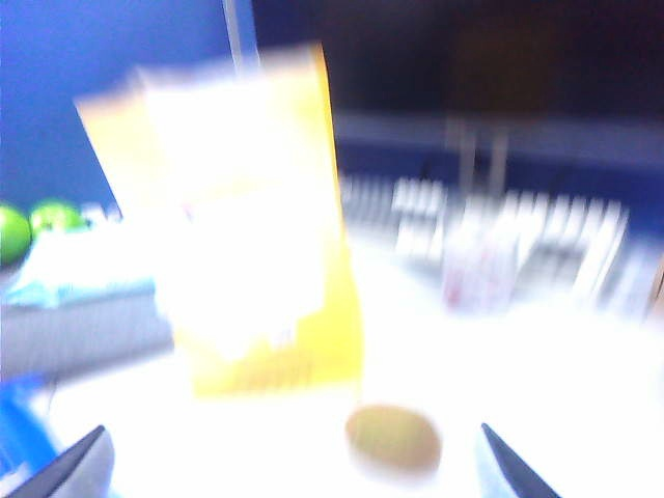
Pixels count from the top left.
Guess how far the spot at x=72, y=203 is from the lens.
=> Around 75.1cm
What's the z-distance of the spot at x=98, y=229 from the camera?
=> Around 72.3cm
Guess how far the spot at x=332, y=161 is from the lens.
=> Around 31.7cm
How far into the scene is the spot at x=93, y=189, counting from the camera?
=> Around 77.4cm
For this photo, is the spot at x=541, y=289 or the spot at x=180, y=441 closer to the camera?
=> The spot at x=180, y=441
